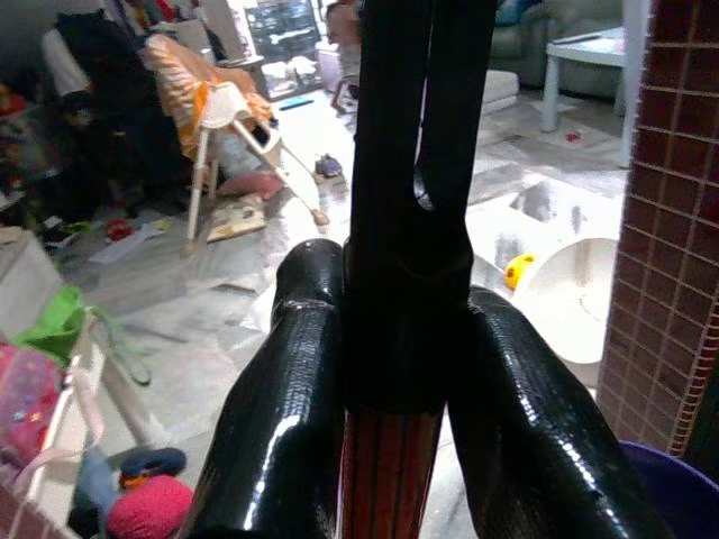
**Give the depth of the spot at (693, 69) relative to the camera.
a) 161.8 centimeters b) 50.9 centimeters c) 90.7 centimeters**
b) 50.9 centimeters

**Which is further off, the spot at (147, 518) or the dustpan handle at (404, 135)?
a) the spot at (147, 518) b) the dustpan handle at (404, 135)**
a) the spot at (147, 518)

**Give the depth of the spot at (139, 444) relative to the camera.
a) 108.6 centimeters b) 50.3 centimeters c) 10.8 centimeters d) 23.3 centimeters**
a) 108.6 centimeters

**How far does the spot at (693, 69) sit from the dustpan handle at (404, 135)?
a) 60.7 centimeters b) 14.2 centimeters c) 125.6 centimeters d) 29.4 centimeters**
a) 60.7 centimeters

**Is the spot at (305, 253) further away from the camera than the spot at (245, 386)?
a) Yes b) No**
a) Yes

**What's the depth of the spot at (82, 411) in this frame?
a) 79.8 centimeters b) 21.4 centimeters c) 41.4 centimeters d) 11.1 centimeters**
a) 79.8 centimeters

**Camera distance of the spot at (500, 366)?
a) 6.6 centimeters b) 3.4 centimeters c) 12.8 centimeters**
a) 6.6 centimeters

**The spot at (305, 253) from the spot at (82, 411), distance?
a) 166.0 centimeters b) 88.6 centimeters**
b) 88.6 centimeters

